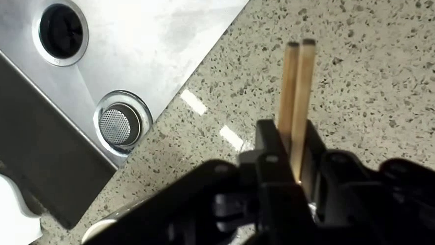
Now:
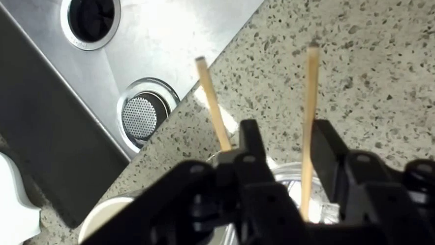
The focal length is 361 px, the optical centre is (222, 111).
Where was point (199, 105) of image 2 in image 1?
[163, 133]
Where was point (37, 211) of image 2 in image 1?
[37, 218]
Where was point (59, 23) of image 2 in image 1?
[32, 41]
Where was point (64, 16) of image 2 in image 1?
[36, 34]
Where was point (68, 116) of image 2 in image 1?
[51, 128]
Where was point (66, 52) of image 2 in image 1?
[42, 68]
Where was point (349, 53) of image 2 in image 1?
[272, 96]
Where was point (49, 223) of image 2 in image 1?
[49, 226]
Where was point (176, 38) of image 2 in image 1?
[141, 56]
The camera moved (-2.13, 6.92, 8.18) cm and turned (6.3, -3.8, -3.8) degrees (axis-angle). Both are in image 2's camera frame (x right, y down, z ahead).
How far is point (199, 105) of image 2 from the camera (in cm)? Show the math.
In image 1: (163, 133)
Lens distortion: small
Without the rotation = (163, 133) rotated by (-6.3, 3.8, 3.8) degrees = (184, 170)
Shift in y = 170 - 105 = 65 px
Pixels from centre = 170 - 111 = 59 px
Depth = (focal length * move down - pixels from centre * move ahead) / shift = (361 * 6.92 - 59 * 8.18) / 65 = (2498.12 - 482.62) / 65 = 2015.5 / 65 = 31.0 cm
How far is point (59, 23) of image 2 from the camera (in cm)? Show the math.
In image 1: (32, 41)
Lens distortion: small
Without the rotation = (32, 41) rotated by (-6.3, 3.8, 3.8) degrees = (68, 72)
Shift in y = 72 - 23 = 49 px
Pixels from centre = 72 - 111 = -39 px
Depth = (focal length * move down - pixels from centre * move ahead) / shift = (361 * 6.92 - (-39) * 8.18) / 49 = (2498.12 - (-319.02)) / 49 = 2817.14 / 49 = 57.5 cm
